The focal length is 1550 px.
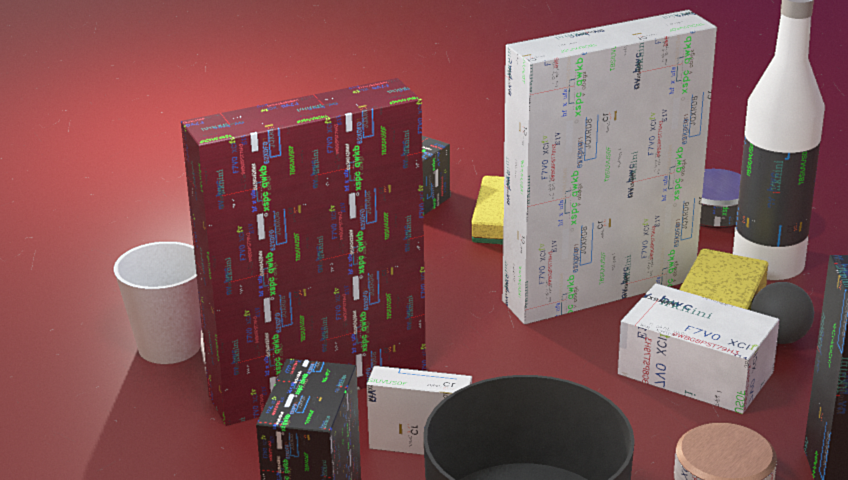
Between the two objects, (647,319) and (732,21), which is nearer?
(647,319)

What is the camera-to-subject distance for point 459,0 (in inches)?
92.15

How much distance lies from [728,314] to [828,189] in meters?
0.41

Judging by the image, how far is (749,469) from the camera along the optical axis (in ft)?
4.28

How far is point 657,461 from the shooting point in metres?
1.37

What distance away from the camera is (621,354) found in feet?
4.83

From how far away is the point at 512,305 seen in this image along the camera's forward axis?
1581 mm

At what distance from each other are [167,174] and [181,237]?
15.7 cm

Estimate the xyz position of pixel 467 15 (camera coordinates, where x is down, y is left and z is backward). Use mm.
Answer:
(-331, -64, -2288)

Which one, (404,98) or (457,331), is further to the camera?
(457,331)

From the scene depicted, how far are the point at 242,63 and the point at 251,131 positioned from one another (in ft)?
2.84

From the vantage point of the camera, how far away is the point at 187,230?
1.74 metres

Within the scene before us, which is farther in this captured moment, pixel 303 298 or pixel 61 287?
pixel 61 287

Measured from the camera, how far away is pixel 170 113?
6.591 feet

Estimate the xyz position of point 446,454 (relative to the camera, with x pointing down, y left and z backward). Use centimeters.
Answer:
(18.2, -1.9, -131.7)

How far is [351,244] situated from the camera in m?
1.39

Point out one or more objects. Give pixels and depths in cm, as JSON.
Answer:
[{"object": "cup", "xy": [162, 308], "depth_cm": 147.0}, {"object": "box", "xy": [307, 238], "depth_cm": 136.7}]

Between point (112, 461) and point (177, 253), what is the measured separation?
9.42 inches
